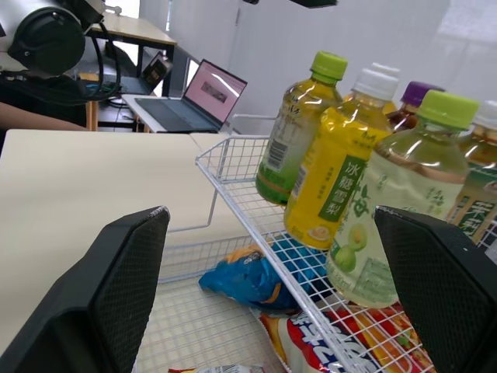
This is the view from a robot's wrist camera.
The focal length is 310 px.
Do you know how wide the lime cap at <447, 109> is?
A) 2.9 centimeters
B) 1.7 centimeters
B) 1.7 centimeters
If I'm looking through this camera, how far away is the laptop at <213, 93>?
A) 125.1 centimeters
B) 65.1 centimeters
A) 125.1 centimeters
